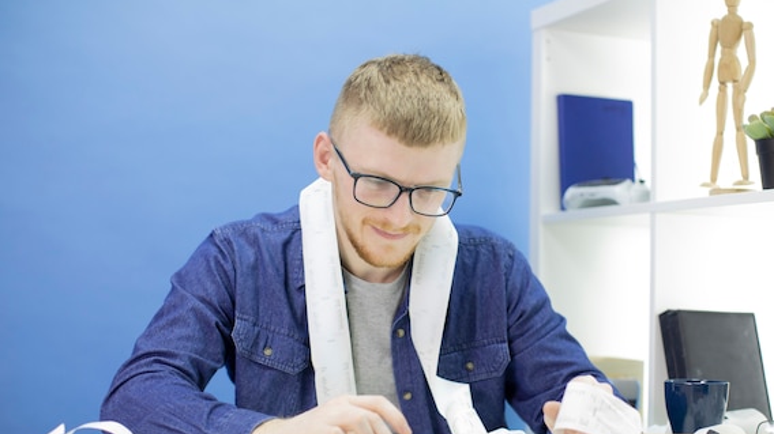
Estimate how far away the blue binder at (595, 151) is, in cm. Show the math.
Edge pixels: (561, 94), (561, 198)
Actual size ≈ 27.4 cm
Size in the image = 198 - 94 = 104 px
Focal length ≈ 1010 px
Distance from the camera = focal length * actual size / size in the image = 1010 * 27.4 / 104 = 266.1 cm
